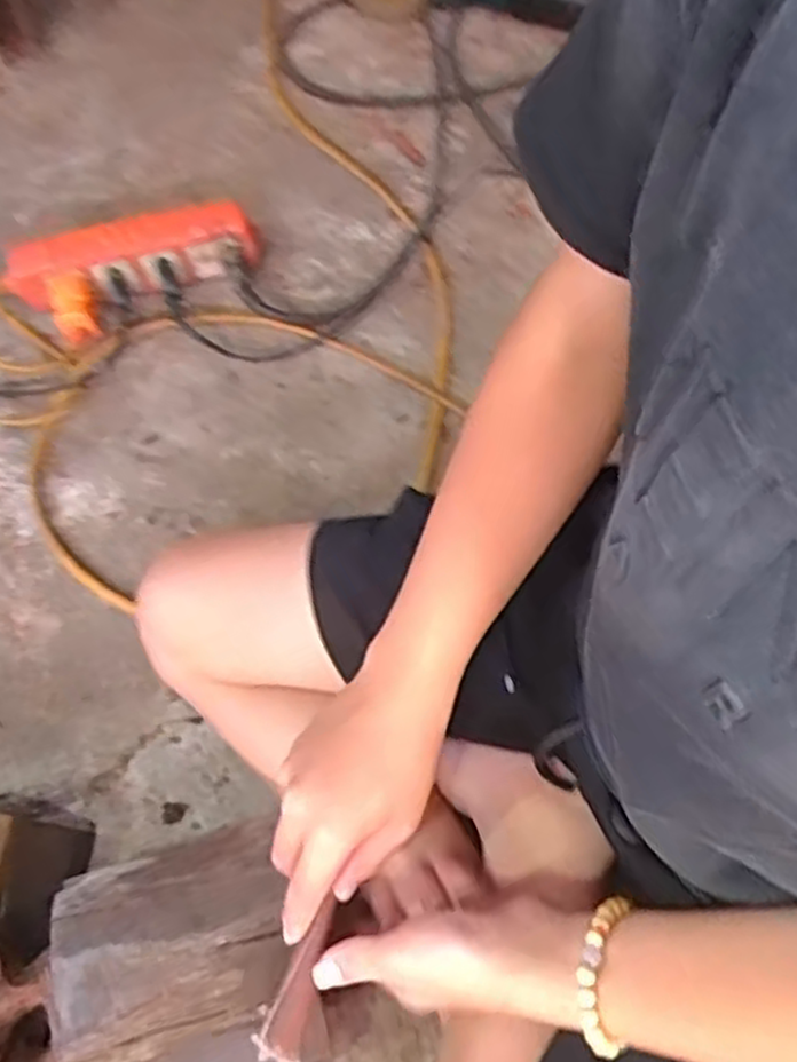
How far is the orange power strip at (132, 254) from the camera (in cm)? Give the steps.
Edges: (5, 284), (255, 228)
Real size ≈ 20.9 cm
Size in pixels = √((255 - 5)² + (284 - 228)²) = 256 px
Focal length ≈ 850 px
Depth = focal length × real size / size in pixels = 850 × 20.9 / 256 = 69.4 cm
